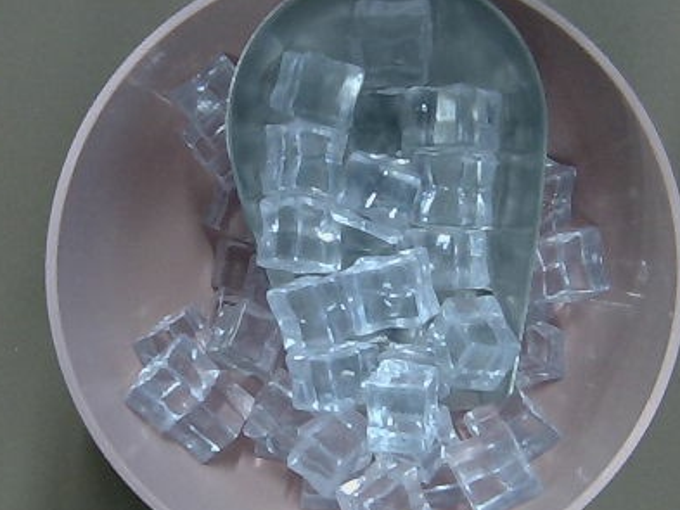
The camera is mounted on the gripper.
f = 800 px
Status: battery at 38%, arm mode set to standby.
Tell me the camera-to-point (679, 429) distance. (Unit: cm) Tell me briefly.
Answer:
The z-distance from the camera to point (679, 429) is 34.5 cm.
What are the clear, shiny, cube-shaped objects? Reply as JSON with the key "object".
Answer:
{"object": "ice cubes"}
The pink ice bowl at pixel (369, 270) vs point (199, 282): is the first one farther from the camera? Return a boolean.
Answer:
False
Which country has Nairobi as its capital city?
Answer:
Kenya
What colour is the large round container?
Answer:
The large round container is pale pink.
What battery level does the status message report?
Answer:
The battery level is 38%.
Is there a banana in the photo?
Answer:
No, there is no banana in the photo.
